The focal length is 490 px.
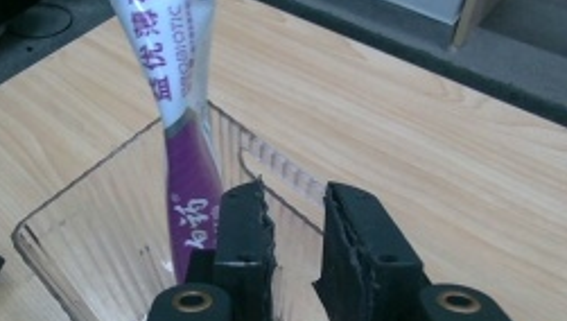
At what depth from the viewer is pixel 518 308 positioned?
10.50 inches

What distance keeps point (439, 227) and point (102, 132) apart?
0.237 m

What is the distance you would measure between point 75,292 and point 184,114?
0.099 metres

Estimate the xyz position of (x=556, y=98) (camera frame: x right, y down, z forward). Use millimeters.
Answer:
(681, -153, 1282)

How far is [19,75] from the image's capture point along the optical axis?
39.1cm

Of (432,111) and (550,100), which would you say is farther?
(550,100)

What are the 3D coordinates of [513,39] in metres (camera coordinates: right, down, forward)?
(0.648, -0.339, 1.452)

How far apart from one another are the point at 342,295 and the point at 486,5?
1566 millimetres

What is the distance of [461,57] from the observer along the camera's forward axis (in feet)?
4.571

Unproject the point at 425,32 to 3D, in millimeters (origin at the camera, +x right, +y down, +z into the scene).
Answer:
(398, -358, 1437)

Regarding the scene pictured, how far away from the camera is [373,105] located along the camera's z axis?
1.228ft

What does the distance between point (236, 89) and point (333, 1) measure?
48.41 inches

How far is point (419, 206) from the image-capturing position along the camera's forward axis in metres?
0.312

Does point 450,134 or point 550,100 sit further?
point 550,100

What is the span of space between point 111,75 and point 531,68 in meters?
1.264

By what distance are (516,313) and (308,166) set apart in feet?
0.492

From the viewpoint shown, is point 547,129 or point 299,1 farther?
point 299,1

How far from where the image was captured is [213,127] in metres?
0.198

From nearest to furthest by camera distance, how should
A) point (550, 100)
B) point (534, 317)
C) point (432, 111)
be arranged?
1. point (534, 317)
2. point (432, 111)
3. point (550, 100)

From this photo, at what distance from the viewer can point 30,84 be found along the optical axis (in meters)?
0.383

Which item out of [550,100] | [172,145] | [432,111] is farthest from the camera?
[550,100]

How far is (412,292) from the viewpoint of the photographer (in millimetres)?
75

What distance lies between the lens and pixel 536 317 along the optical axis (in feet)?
0.865
